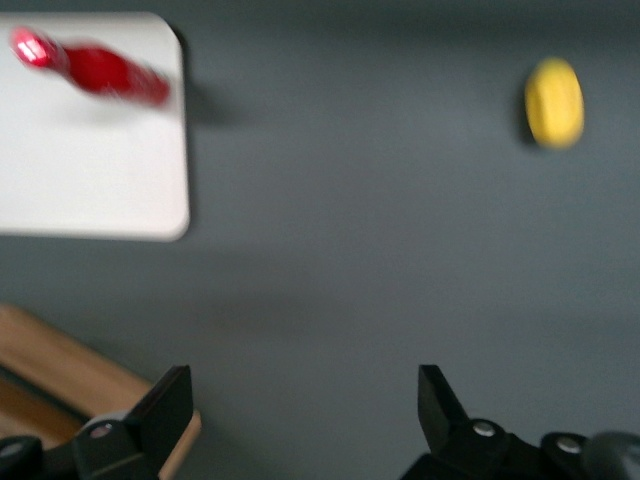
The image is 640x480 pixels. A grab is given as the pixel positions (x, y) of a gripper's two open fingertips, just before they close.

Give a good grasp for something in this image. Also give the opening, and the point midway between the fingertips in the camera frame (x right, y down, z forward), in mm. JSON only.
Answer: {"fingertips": [[515, 111], [583, 105]], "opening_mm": 75, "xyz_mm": [256, -151, 436]}

